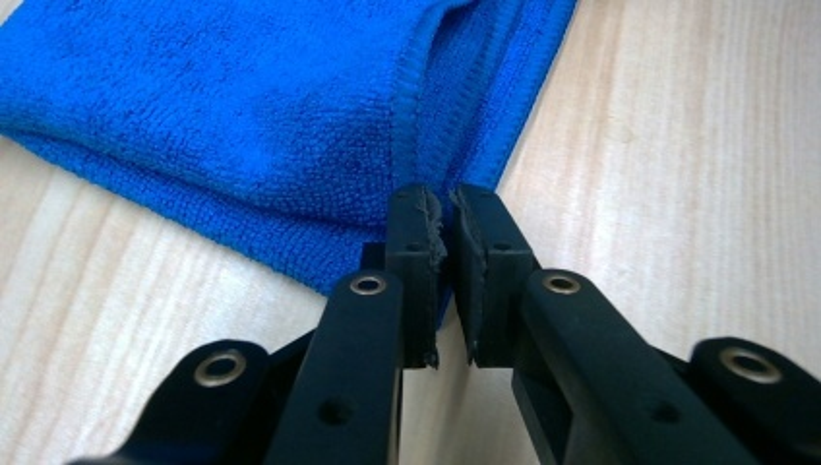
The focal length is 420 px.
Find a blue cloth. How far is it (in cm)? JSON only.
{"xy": [252, 111], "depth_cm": 9.9}
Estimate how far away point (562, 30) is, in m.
0.132
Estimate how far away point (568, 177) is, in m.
0.119
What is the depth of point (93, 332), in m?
0.109
